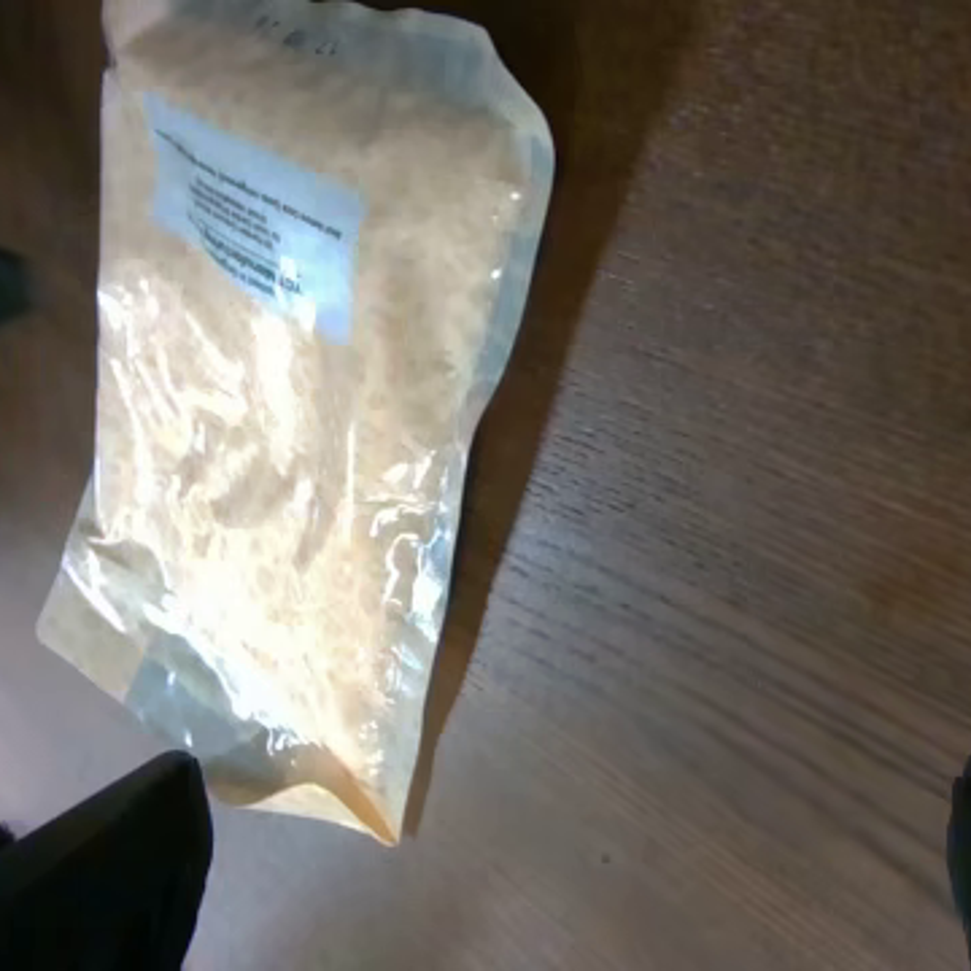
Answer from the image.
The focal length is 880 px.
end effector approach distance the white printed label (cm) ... 13
